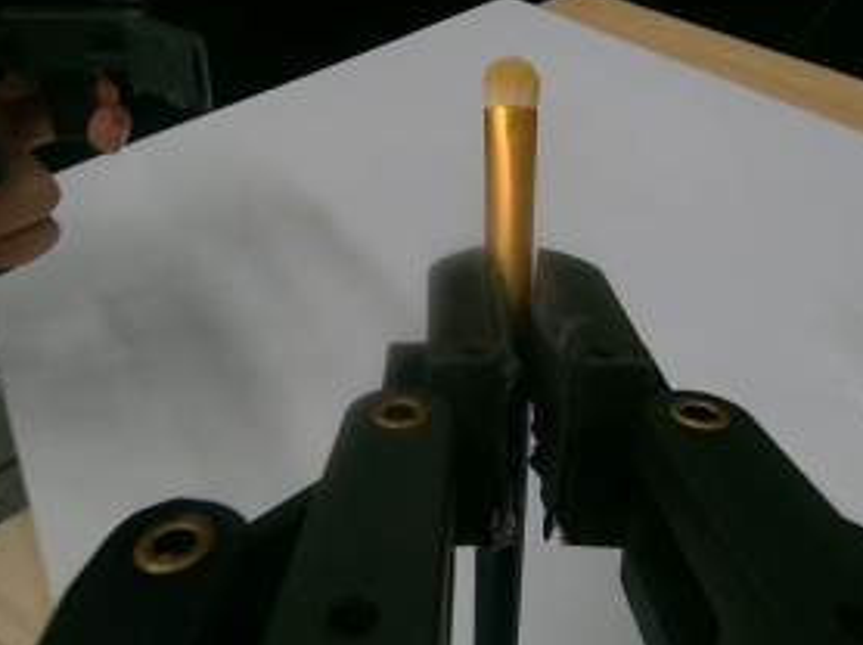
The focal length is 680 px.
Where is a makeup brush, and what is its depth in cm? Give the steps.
Pixel: (510, 75)
Opposite edges: (512, 57), (512, 336)
Span in pixels = 336 − 57 = 279 px
Physical span ≈ 3.7 cm
Distance from the camera = focal length × physical span / span in pixels = 680 × 3.7 / 279 = 9.0 cm
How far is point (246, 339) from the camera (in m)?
0.36
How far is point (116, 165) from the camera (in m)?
0.51
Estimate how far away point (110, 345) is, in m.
0.37
